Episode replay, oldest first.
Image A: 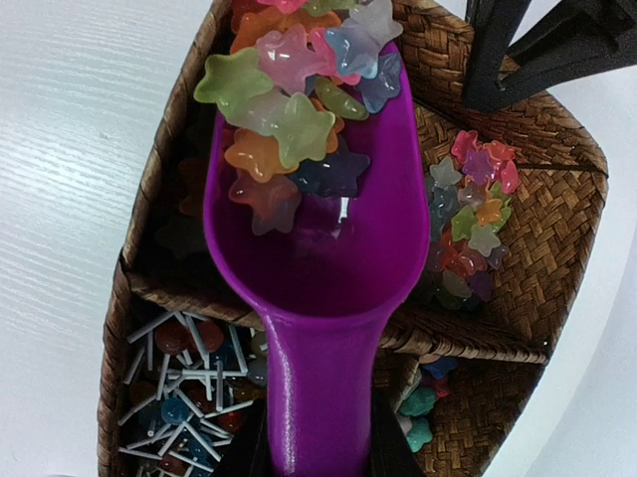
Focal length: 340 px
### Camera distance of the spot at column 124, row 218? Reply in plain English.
That's 14.5 cm.

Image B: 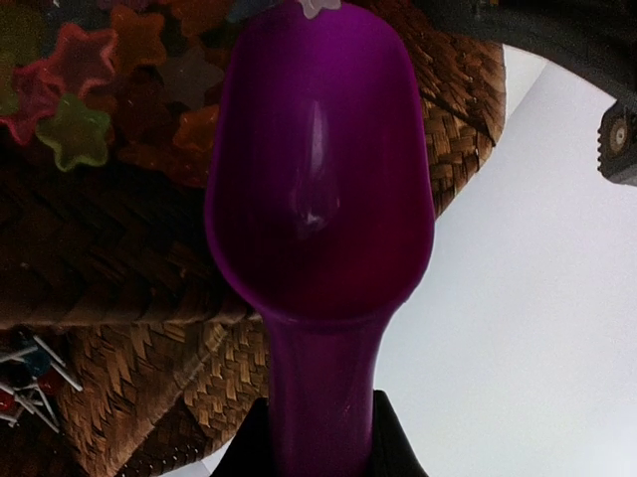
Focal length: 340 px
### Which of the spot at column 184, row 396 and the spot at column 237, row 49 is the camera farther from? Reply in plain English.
The spot at column 184, row 396.

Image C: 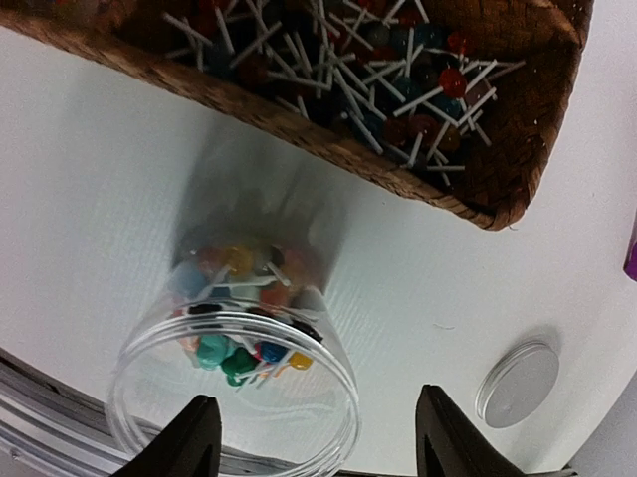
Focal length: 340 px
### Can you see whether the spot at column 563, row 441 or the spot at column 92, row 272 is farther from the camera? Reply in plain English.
The farther one is the spot at column 563, row 441.

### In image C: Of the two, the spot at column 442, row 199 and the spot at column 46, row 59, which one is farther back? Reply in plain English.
The spot at column 46, row 59 is more distant.

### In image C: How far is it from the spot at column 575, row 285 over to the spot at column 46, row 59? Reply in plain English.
Estimated: 40.6 cm.

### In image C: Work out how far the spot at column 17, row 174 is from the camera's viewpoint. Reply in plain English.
I'd estimate 14.7 cm.

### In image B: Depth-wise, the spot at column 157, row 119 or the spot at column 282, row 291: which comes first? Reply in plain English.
The spot at column 282, row 291 is the nearer one.

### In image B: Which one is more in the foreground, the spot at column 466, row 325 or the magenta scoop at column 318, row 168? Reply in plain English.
The magenta scoop at column 318, row 168, I think.

